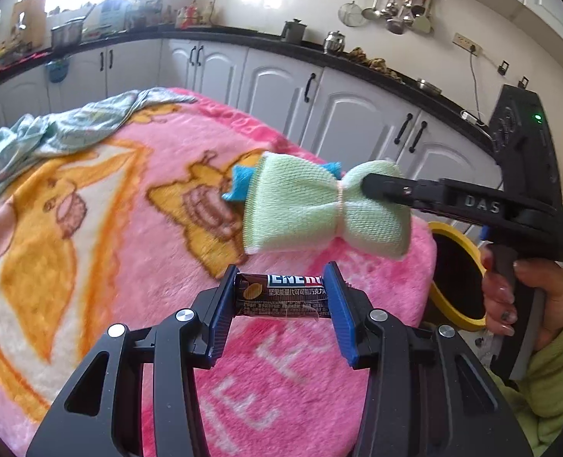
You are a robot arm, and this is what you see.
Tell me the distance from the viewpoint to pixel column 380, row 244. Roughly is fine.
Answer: approximately 17 cm
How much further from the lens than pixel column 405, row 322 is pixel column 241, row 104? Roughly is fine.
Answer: approximately 83 cm
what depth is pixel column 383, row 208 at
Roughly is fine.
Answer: approximately 17 cm
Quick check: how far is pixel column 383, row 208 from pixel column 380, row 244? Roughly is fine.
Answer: approximately 3 cm
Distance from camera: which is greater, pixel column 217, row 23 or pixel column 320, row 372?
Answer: pixel column 217, row 23
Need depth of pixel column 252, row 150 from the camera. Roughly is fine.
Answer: approximately 38 cm
